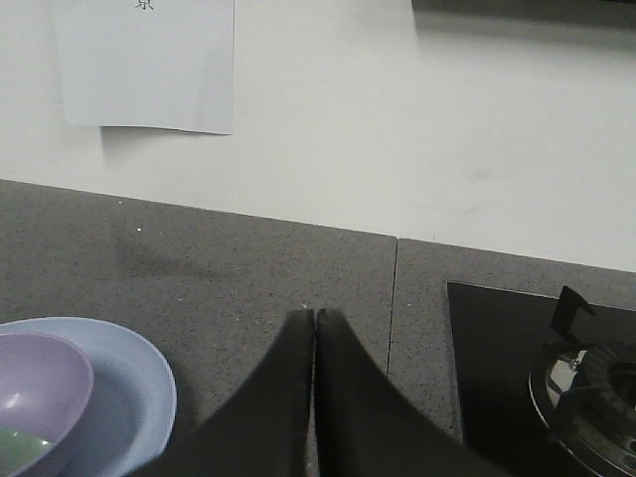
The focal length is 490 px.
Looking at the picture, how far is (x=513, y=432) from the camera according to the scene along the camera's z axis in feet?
1.216

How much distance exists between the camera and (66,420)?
34.9cm

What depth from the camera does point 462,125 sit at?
58.4 cm

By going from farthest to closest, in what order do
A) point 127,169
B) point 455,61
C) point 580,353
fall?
point 127,169 → point 455,61 → point 580,353

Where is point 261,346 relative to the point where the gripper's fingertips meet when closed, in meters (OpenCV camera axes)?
(-0.048, 0.083, 0.326)

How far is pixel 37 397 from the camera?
0.367 m

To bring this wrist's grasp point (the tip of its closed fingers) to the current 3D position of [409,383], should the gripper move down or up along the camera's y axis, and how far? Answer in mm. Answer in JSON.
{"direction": "down", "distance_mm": 106}

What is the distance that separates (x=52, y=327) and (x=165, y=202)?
312 millimetres

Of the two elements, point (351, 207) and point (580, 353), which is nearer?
point (580, 353)

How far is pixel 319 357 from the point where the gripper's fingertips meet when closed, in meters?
0.025

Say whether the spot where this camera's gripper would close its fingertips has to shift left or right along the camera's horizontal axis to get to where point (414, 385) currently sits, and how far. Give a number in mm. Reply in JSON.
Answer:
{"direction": "right", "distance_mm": 84}

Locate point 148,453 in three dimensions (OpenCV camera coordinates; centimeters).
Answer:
(-10.6, 14.9, 32.0)

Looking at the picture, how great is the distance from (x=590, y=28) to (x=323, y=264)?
381 millimetres

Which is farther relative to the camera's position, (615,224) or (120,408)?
(615,224)

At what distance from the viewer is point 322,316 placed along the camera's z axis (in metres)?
0.115

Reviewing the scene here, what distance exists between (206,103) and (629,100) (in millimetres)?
486

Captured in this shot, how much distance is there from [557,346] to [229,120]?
45.0 cm

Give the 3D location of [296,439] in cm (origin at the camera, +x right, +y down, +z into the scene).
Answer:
(-0.2, 2.9, 6.6)

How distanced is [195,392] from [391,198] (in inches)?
13.96

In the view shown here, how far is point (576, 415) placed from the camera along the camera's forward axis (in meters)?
0.371

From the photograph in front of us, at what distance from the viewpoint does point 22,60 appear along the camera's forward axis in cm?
65.5

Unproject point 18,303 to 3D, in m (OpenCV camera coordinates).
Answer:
(-0.285, 0.080, 0.482)

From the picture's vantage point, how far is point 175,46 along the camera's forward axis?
1.948 feet

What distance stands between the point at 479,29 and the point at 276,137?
266 mm

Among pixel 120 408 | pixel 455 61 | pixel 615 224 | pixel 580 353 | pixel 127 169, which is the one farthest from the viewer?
pixel 127 169

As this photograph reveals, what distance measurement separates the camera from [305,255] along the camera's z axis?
0.599 m
